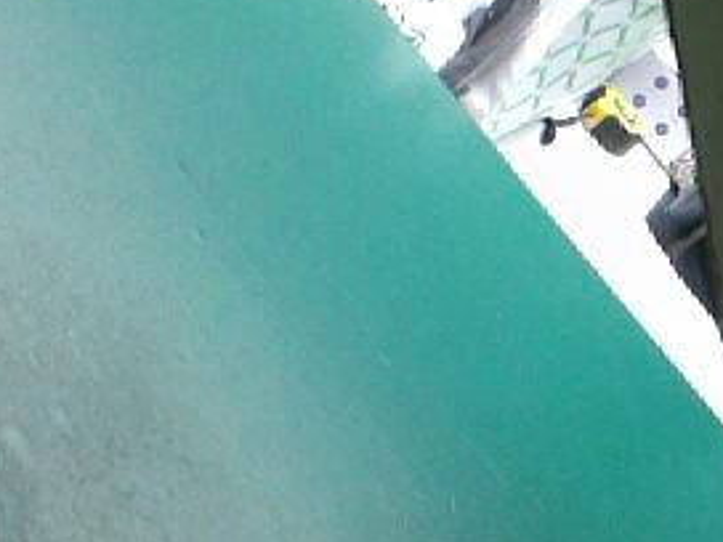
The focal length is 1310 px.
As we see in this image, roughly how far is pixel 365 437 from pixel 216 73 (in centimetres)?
20.5

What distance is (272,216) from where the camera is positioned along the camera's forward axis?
23.39 inches

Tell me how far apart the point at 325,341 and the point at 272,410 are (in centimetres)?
6.1

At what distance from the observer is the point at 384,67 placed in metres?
0.783

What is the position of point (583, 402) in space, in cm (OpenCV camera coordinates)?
(11.8, 7.0, 69.3)

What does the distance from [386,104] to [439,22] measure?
0.768 ft

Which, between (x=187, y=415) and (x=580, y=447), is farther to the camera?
(x=580, y=447)

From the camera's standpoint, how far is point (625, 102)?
1321 millimetres

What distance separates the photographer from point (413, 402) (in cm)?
58.1

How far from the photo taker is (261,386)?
51.3 centimetres

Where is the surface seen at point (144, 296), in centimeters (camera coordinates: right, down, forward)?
(-8.1, 0.9, 49.9)

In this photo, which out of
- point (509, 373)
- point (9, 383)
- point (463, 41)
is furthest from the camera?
point (463, 41)

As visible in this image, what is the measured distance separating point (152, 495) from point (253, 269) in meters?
0.142

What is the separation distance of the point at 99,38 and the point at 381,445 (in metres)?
0.218

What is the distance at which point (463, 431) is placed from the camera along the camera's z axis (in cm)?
59.5

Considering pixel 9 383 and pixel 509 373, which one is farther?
pixel 509 373

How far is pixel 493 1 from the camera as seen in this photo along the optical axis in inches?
39.32

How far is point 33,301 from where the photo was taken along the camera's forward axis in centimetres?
45.7

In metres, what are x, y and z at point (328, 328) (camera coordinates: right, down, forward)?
(-0.014, 0.025, 0.569)

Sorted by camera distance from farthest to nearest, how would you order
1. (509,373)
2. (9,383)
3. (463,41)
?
(463,41) → (509,373) → (9,383)

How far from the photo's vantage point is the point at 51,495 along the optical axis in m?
0.412

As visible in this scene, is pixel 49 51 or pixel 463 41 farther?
pixel 463 41

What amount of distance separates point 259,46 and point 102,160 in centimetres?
18.0
